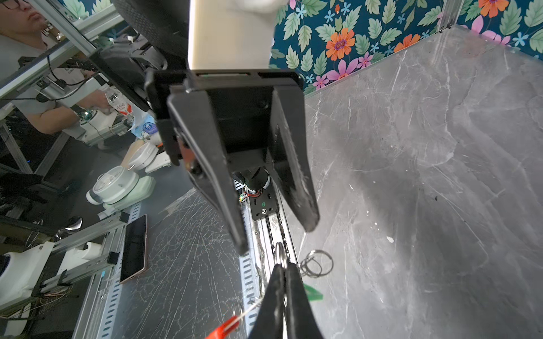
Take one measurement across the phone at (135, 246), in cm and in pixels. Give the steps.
Actual span: about 15.8 cm
Opposite edges: (133, 277), (138, 218)
Span in pixels = sqrt((138 - 133)^2 + (277 - 218)^2) = 59 px
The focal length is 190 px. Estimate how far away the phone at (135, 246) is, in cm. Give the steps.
Distance = focal length * actual span / span in pixels = 190 * 15.8 / 59 = 50.9 cm
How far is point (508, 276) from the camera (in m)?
0.296
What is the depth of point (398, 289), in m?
0.329
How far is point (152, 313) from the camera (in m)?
0.434
